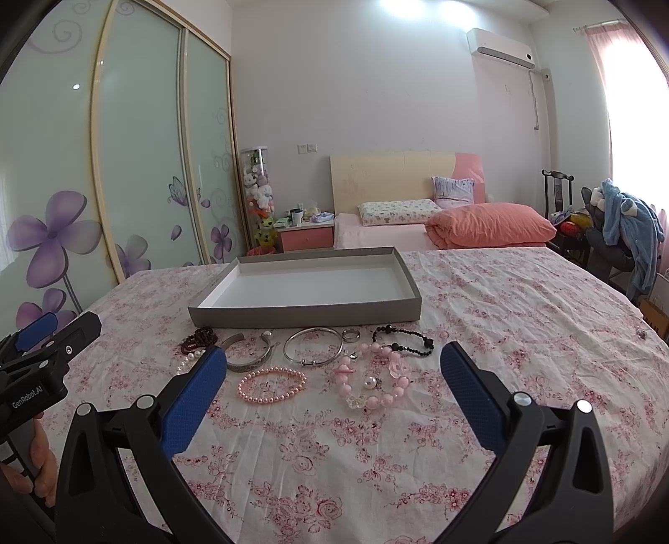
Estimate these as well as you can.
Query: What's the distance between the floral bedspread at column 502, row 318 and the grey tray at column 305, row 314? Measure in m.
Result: Best guess: 0.266 meters.
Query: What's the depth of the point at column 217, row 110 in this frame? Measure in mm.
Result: Close to 1729 millimeters.
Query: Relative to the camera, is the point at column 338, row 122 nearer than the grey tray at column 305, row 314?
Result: No.
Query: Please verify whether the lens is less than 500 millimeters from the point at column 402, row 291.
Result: Yes.
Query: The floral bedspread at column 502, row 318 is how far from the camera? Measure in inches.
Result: It's 11.6 inches away.
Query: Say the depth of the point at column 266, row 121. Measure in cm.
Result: It's roughly 205.6 centimeters from the lens.
